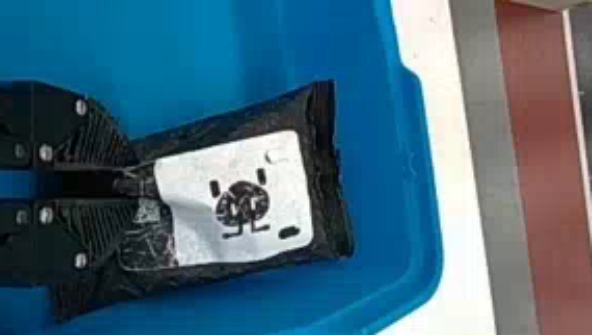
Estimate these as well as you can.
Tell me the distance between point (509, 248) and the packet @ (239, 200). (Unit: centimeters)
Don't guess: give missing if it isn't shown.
~213.7 cm
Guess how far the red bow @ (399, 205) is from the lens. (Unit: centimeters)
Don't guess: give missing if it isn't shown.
missing
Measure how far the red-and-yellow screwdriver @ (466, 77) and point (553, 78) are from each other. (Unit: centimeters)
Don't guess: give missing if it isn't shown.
missing
